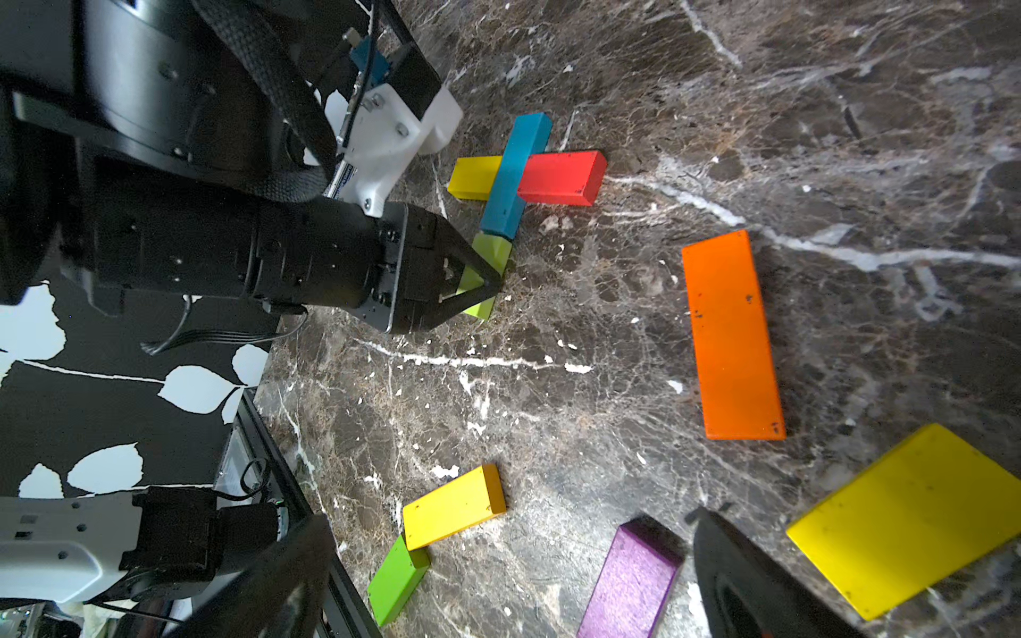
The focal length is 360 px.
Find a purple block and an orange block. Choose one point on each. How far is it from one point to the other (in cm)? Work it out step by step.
Purple block: at (639, 568), depth ≈ 16.6 cm
Orange block: at (742, 415), depth ≈ 15.4 cm
Gap in the image plane ≈ 7.9 cm
Depth gap = 16.6 − 15.4 = 1.2 cm
Straight-line distance = √(gap in the image plane² + depth gap²) = √(7.9² + 1.2²) = 8.0 cm
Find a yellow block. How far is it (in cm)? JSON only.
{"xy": [459, 506], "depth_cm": 24.3}
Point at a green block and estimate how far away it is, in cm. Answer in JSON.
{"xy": [406, 565], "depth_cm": 26.5}
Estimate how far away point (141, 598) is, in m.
0.317
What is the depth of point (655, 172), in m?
0.218
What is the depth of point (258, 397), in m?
0.585
